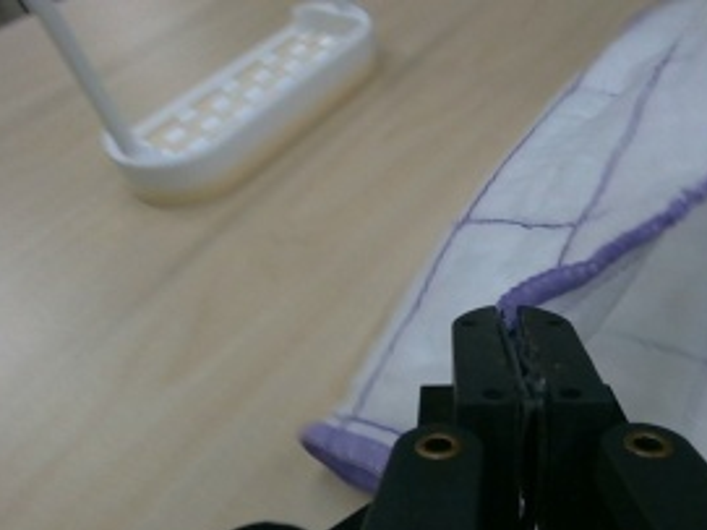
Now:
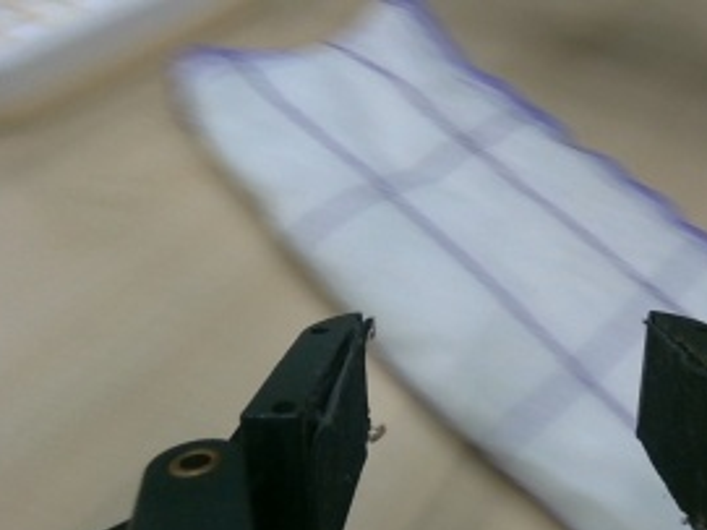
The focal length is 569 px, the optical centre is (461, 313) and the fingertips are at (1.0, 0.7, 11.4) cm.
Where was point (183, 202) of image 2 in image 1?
[358, 223]
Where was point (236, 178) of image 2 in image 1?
[395, 199]
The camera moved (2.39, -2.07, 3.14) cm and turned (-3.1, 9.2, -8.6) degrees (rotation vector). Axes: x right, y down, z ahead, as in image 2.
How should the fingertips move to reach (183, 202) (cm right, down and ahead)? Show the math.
Match in image 1: (358, 223)
Lens distortion: small
Corrected for the turn = (358, 223) rotated by (3.1, -9.2, 8.6) degrees = (277, 164)
Parallax in x = 277 - 183 = 94 px
Pixels from centre = 277 - 461 = -184 px
Depth = (focal length * move right - pixels from centre * move ahead) / parallax = (569 * 2.39 - (-184) * 3.14) / 94 = (1359.91 - (-577.76)) / 94 = 1937.67 / 94 = 20.6 cm
Right of the camera ≈ -10.2 cm
Down from the camera ≈ -4.1 cm
Offset = (right, down, depth) - fingertips = (-10.2, -4.1, 20.6) - (1.0, 0.7, 11.4) = (-11.2, -4.8, 9.2) cm
Between the fingers? no
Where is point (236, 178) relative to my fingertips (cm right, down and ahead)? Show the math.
Match in image 1: (395, 199)
Lens distortion: small
Corrected for the turn = (395, 199) rotated by (3.1, -9.2, 8.6) degrees = (320, 147)
Parallax in x = 320 - 236 = 84 px
Pixels from centre = 320 - 461 = -141 px
Depth = (focal length * move right - pixels from centre * move ahead) / parallax = (569 * 2.39 - (-141) * 3.14) / 84 = (1359.91 - (-442.74)) / 84 = 1802.65 / 84 = 21.5 cm
Right of the camera = (x - centre x) * depth / focal length = (236 - 461) * 21.5 / 569 = -8.5 cm
Down from the camera = (y - centre y) * depth / focal length = (178 - 313) * 21.5 / 569 = -5.1 cm
Offset = (right, down, depth) - fingertips = (-8.5, -5.1, 21.5) - (1.0, 0.7, 11.4) = (-9.5, -5.8, 10.1) cm
Between the fingers? no
